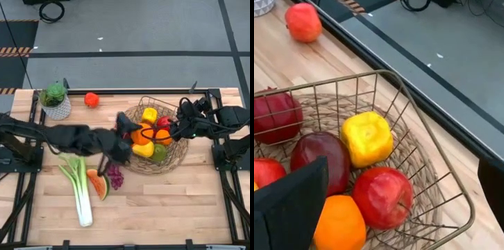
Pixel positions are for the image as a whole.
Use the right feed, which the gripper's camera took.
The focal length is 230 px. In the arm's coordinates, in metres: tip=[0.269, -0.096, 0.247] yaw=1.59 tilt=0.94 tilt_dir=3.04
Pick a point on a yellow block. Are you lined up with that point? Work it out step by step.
Yellow block: pixel (366, 137)
Where the gripper would land if lowered vertically: (368, 226)
Offset right in the image: about -0.010 m
Offset up in the image: about 0.112 m
Image right, in the arm's axes = (cos(yaw), sin(yaw)) = (cos(1.59), sin(1.59)) = (-0.019, 1.000)
Image up, in the arm's axes = (-sin(yaw), cos(yaw)) = (-1.000, -0.019)
Move = offset right * image right + offset up * image up = -0.010 * (-0.019, 1.000) + 0.112 * (-1.000, -0.019) = (-0.112, -0.012) m
Goal = tip + move = (0.269, -0.096) + (-0.112, -0.012) = (0.157, -0.108) m
Distance to move = sqrt((-0.112)^2 + (-0.012)^2) = 0.113 m
Lined up (within 0.02 m)? 0.113 >= 0.02, so no
